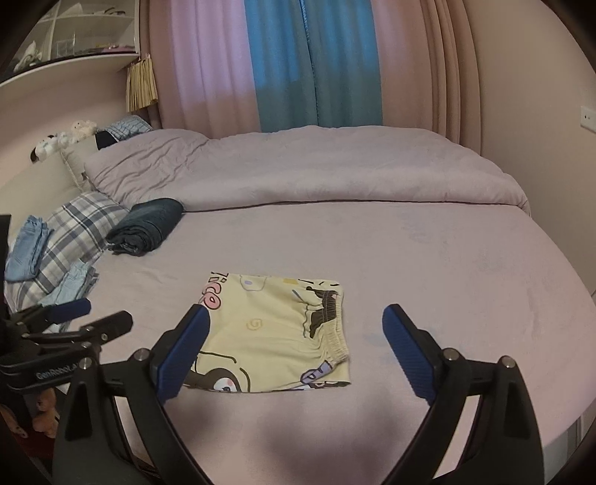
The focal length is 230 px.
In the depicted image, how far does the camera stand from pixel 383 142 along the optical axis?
0.90m

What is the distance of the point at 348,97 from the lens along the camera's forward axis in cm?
110.5

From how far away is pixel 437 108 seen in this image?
3.363ft

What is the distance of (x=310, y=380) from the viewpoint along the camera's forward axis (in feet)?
0.78

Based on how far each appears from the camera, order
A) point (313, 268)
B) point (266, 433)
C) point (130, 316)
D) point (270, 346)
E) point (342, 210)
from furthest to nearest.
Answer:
1. point (342, 210)
2. point (313, 268)
3. point (270, 346)
4. point (266, 433)
5. point (130, 316)

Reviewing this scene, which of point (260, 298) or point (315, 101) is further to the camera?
point (315, 101)

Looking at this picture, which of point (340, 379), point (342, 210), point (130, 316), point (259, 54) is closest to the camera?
point (130, 316)

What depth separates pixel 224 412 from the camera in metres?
0.21

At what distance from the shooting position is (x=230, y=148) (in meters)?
1.10

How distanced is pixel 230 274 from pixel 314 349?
0.21m

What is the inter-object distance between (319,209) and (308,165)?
0.17 m

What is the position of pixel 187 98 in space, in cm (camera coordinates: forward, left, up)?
(122.5, 78.7, 100.3)

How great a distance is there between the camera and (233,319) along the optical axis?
33.4cm

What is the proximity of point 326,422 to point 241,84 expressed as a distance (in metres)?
1.59

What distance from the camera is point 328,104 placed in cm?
113.3

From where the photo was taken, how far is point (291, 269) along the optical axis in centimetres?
43.1

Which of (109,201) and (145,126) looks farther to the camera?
(145,126)

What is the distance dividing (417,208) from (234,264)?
485 mm

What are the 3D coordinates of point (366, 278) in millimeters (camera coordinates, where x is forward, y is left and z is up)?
(386, -116, -62)

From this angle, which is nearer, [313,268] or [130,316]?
[130,316]

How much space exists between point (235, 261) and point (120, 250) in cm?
43.6

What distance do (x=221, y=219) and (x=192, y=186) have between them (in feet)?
0.64

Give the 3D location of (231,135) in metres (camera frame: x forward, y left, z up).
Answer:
(1.353, 0.452, 0.704)
